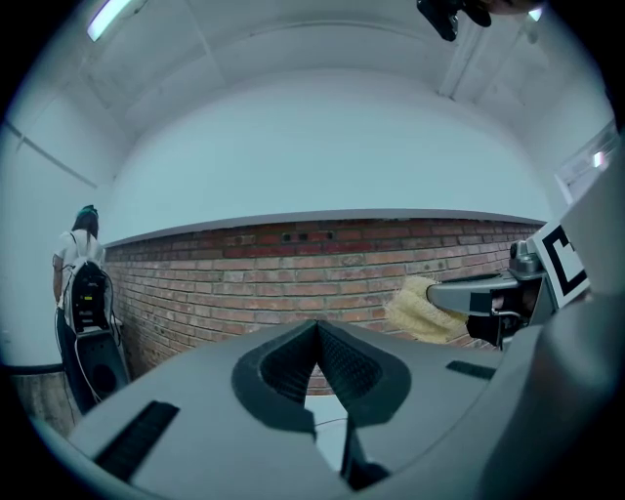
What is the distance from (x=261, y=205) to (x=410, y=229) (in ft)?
2.19

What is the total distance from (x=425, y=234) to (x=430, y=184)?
9.40 inches

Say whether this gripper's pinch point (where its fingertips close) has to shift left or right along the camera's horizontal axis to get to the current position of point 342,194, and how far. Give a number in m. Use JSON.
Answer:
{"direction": "right", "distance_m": 0.094}

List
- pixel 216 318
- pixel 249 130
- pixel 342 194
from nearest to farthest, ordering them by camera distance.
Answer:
pixel 342 194 → pixel 216 318 → pixel 249 130

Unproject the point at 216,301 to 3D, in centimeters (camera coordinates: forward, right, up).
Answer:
(60.0, -46.4, -24.7)

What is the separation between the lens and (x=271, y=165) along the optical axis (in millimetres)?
575

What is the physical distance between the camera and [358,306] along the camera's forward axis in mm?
565

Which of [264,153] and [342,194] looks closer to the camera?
[342,194]

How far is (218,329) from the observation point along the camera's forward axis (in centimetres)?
56.7

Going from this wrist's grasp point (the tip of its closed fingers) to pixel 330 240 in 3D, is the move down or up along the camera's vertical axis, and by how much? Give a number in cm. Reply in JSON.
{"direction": "up", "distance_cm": 8.9}

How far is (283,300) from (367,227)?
0.49 meters

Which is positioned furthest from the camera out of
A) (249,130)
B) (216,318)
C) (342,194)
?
(249,130)

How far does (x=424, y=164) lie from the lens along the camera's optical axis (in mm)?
544

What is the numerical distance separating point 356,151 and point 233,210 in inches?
22.81

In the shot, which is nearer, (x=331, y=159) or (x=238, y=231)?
(x=331, y=159)

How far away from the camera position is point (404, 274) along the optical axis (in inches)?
22.90

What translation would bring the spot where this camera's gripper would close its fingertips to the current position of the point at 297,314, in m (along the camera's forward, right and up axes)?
(0.461, -0.079, -0.217)

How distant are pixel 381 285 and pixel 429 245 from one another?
318 mm

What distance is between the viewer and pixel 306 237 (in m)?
0.64

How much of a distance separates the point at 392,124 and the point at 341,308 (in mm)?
980

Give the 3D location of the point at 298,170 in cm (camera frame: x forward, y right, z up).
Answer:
(56.0, -6.7, 32.2)

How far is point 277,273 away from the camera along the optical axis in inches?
24.22

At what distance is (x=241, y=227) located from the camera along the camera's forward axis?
67.4 centimetres

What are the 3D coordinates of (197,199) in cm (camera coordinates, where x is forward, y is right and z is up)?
(56.9, -55.0, 23.2)

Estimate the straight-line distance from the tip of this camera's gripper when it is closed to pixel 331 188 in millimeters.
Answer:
509

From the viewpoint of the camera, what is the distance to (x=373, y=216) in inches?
22.47

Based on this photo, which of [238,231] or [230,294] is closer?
[230,294]
